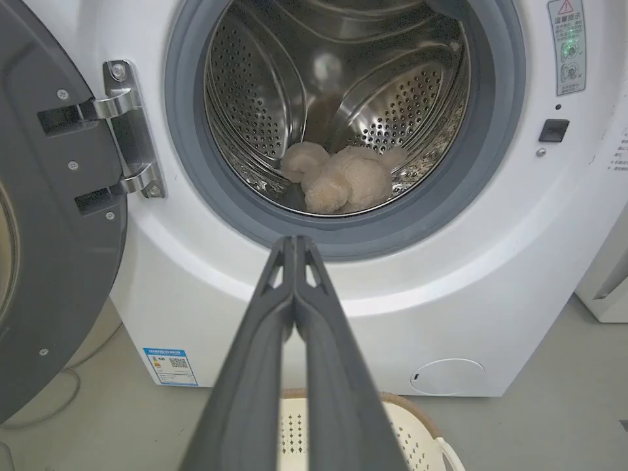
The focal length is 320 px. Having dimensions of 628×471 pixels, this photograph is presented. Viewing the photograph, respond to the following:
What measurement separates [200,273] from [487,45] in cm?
38.8

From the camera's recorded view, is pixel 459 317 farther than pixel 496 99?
Yes

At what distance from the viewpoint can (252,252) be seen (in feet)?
1.33

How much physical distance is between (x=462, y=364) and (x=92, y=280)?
512mm

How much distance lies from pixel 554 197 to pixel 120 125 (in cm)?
45.4

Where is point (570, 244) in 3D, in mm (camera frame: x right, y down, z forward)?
(287, 10, 363)

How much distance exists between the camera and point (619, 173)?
1.026ft

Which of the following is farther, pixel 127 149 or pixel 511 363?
pixel 511 363

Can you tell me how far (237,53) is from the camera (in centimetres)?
59.9

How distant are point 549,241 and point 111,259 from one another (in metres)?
0.47

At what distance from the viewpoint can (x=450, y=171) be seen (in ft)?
1.21

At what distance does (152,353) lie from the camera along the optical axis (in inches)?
20.00

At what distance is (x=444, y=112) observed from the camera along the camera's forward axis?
65.5 cm

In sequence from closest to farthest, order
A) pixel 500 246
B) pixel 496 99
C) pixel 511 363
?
pixel 496 99, pixel 500 246, pixel 511 363

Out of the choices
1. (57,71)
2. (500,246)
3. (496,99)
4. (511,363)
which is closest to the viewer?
(57,71)

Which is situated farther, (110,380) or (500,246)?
(110,380)

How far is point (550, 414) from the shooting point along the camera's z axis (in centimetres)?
56.5

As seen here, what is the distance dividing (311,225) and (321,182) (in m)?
0.10

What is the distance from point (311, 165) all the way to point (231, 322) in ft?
1.09

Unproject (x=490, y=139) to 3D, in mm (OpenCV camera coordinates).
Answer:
(171, -94, 315)

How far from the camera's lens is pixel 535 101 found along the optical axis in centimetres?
29.5

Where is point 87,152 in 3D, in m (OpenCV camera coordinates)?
(-0.196, -0.072, 0.263)

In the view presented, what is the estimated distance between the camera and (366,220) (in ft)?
1.46
